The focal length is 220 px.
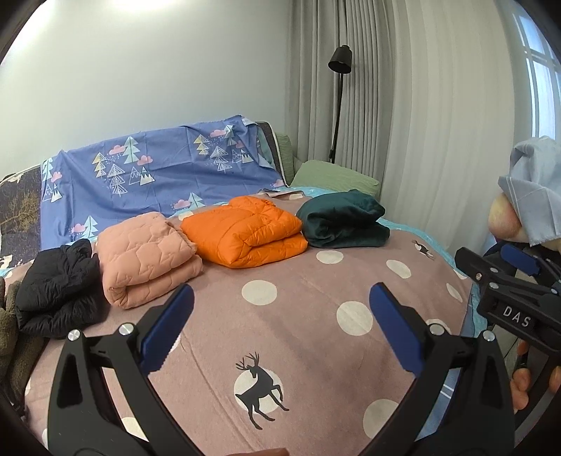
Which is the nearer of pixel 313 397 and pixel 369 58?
pixel 313 397

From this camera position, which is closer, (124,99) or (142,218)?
(142,218)

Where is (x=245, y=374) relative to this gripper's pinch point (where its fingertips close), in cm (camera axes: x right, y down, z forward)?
(-4.4, 16.4, 9.8)

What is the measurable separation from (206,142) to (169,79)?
51.0cm

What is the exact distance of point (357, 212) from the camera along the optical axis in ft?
1.781

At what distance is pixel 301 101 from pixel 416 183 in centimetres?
104.1

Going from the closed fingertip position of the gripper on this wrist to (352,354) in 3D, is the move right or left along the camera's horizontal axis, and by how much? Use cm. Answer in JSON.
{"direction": "right", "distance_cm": 10.7}

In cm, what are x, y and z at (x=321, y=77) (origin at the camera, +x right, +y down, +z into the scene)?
(29.7, -101.0, 121.1)

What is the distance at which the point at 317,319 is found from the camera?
0.319 metres

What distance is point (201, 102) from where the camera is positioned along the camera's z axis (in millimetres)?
1146

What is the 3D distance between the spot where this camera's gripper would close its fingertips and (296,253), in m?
0.360

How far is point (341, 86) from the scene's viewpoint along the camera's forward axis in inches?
43.95

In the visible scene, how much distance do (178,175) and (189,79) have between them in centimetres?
65.9

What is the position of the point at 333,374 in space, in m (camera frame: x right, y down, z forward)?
(0.074, 0.203, 0.228)

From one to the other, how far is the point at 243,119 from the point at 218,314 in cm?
120.3

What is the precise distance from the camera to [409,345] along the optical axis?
0.207 feet

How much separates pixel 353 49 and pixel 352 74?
0.566 ft

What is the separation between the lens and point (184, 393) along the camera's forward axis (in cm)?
18.7

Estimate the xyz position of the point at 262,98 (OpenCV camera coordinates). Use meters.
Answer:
(-0.122, -0.951, 1.421)

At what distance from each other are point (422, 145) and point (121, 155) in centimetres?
150.8

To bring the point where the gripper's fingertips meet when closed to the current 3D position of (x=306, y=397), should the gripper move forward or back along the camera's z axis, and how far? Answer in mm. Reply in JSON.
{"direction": "forward", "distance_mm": 68}

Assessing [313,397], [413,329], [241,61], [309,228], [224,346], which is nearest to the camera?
[413,329]

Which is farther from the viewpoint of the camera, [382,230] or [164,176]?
[164,176]

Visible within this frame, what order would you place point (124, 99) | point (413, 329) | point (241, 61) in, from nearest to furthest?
point (413, 329)
point (124, 99)
point (241, 61)

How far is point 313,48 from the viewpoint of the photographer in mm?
1127

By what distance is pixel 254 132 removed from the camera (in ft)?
4.095

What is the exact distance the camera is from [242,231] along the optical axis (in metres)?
0.441
